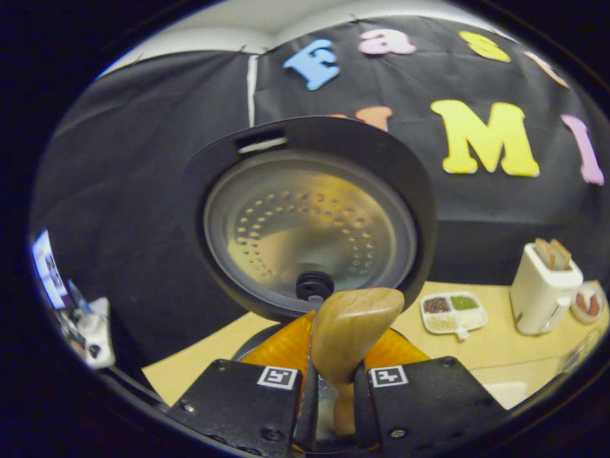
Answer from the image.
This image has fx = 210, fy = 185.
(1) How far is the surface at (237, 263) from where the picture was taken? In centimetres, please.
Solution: It's about 19.3 cm away.
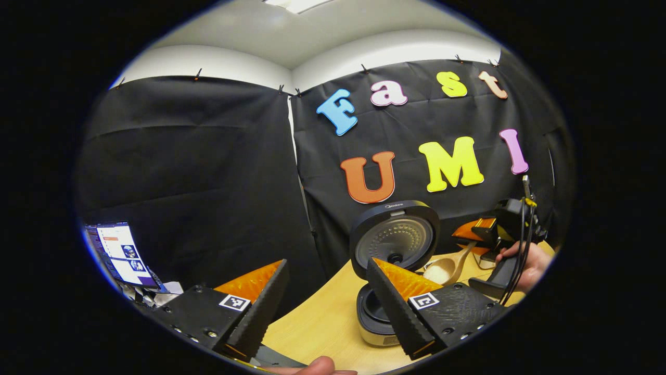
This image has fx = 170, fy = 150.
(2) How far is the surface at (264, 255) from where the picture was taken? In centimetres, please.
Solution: It's about 76.8 cm away.
